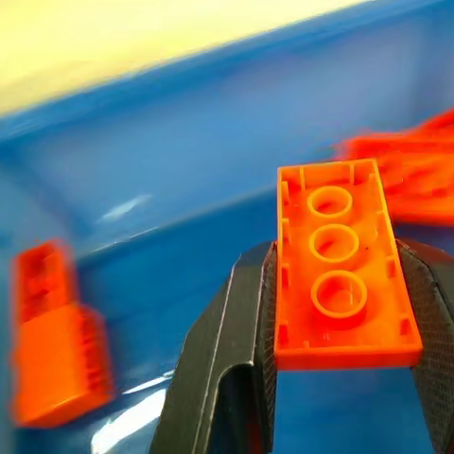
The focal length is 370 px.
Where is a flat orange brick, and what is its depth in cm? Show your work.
Location: (342, 266)
Edge pixels: (277, 266), (400, 262)
Apparent span = √((400 − 277)² + (266 − 262)²) = 123 px
Real span ≈ 2.8 cm
Depth = focal length × real span ÷ apparent span = 370 × 2.8 ÷ 123 = 8.4 cm
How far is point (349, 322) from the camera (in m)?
0.08
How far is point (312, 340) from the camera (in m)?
0.08
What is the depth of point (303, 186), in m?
0.11
